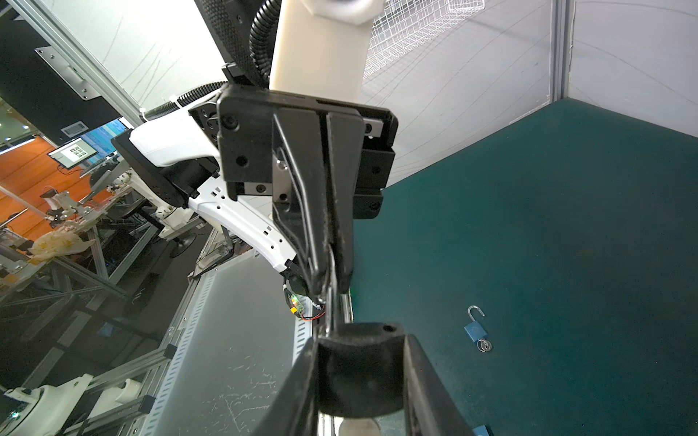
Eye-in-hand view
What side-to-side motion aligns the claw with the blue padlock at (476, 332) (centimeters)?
17.9 to the right
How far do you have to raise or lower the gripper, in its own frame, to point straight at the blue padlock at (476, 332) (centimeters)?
24.1 down
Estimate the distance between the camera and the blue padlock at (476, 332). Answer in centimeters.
38.0
